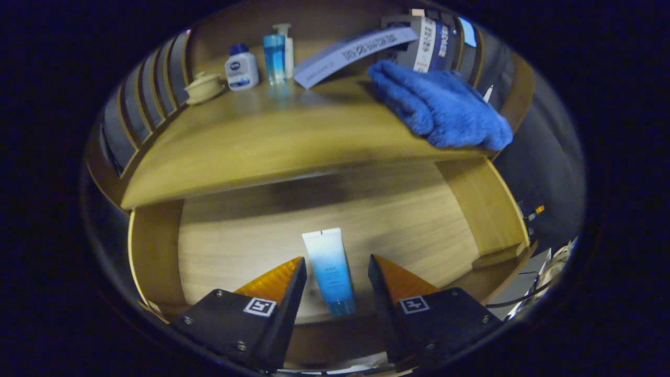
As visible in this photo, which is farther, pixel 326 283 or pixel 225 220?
pixel 225 220

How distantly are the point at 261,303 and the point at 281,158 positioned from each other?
0.119m

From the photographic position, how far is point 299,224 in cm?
21.9

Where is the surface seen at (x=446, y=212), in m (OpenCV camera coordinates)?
(0.174, 0.032, 0.238)

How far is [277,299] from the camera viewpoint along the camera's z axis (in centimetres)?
7.5

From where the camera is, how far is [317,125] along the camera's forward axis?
0.530 ft

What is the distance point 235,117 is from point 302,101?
3.70 inches

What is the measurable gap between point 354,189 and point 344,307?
18.1 cm

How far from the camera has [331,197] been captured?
24.1 cm

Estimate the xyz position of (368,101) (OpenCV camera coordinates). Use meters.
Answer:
(0.042, -0.153, 0.207)

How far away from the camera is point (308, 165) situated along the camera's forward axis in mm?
130

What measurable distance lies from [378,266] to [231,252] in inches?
7.63

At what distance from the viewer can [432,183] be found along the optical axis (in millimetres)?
264

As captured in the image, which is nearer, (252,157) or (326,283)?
(252,157)

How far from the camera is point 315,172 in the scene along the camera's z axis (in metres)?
0.132

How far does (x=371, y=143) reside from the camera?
0.493 ft

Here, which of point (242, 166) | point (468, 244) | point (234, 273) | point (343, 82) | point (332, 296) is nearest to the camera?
point (242, 166)
